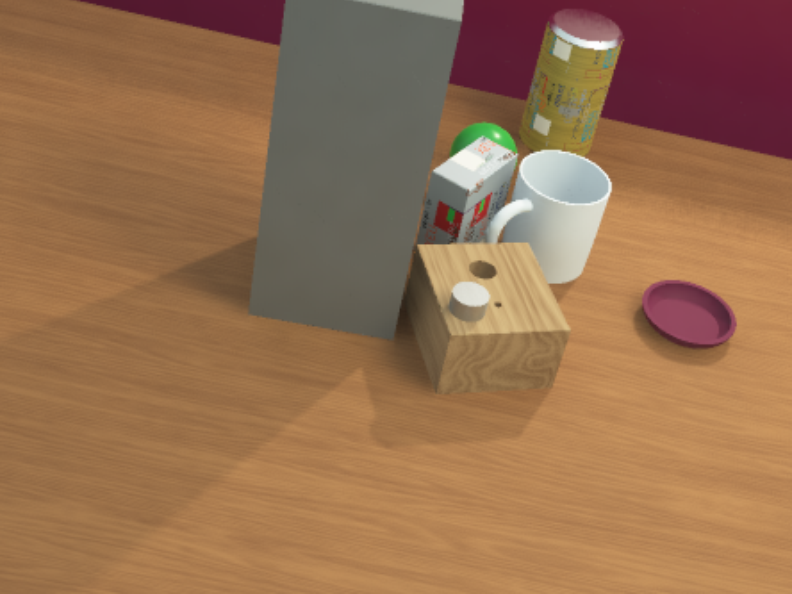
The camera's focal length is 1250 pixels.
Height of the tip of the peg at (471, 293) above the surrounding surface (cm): 1.4 centimetres
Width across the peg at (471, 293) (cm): 2.5 centimetres
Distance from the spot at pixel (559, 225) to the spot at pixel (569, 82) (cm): 17.7 centimetres
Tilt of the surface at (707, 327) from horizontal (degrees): 1 degree
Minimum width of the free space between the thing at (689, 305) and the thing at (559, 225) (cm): 5.2 centimetres
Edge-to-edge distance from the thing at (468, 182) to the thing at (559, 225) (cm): 0.6 centimetres
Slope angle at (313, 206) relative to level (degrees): 90 degrees
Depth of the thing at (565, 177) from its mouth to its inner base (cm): 7.4 centimetres
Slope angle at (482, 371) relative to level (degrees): 90 degrees
